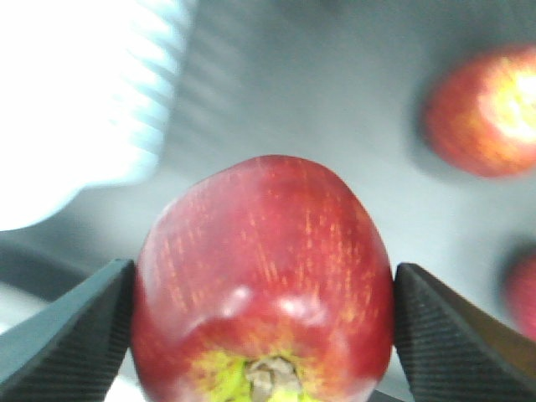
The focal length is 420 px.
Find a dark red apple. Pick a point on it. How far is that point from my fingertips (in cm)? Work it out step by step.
Where the fingertips would meet: pixel (268, 292), depth ≈ 12.0 cm
Dark red apple: pixel (263, 295), depth ≈ 9.0 cm
Forward = object depth - fingertip depth = 9.0 - 12.0 = -3.0 cm
Right of the fingertips ≈ -0.1 cm
Down from the fingertips ≈ -0.7 cm
Straight-line distance = √(forward² + right² + down²) = √((-3.0)² + (-0.1)² + (-0.7)²) = 3.1 cm
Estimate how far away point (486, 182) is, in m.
0.29
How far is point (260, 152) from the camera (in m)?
0.30
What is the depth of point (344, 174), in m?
0.31
